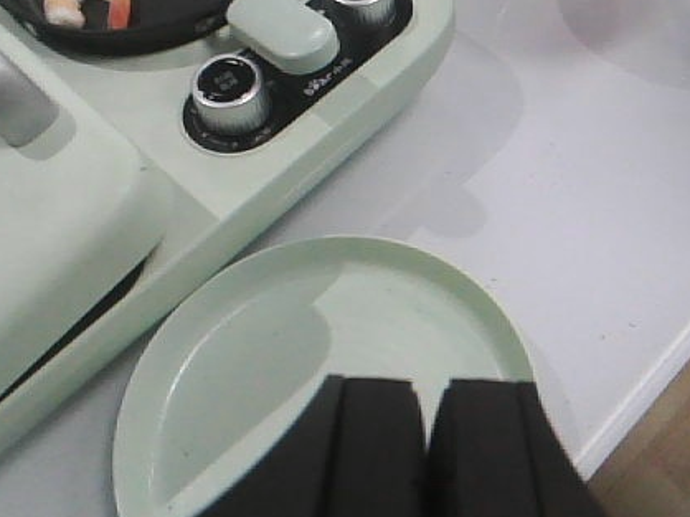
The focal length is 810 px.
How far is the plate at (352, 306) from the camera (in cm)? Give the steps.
Physical size ≈ 17.2 cm
Edges: (115, 435), (478, 284)
Apparent size = √((478 - 115)² + (435 - 284)²) = 393 px
Distance from the camera = focal length × physical size / apparent size = 810 × 17.2 / 393 = 35.5 cm
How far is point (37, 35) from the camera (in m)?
0.399
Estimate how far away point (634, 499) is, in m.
1.142
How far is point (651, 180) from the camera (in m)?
0.427
